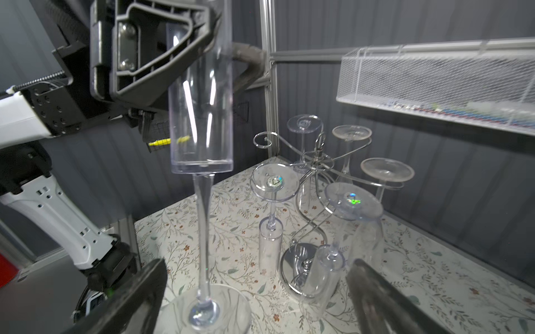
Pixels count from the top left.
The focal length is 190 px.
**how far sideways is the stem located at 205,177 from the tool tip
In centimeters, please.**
3.5 left

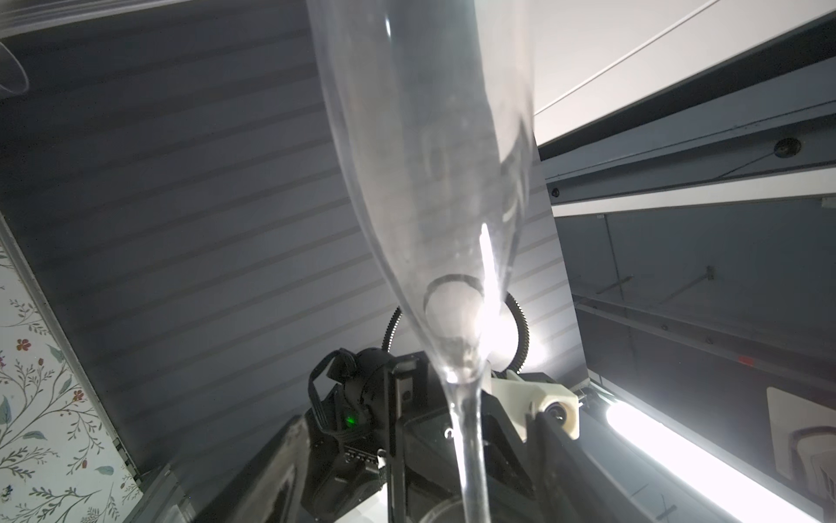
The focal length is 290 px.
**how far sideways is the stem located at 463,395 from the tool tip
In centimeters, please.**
1.5 right

